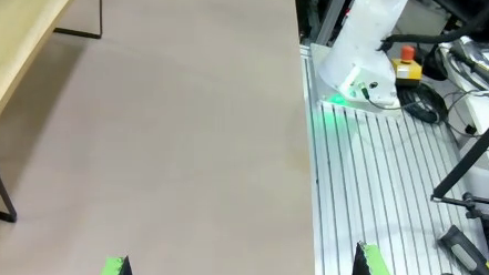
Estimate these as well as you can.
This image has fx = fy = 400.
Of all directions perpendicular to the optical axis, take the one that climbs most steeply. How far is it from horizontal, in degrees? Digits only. 44
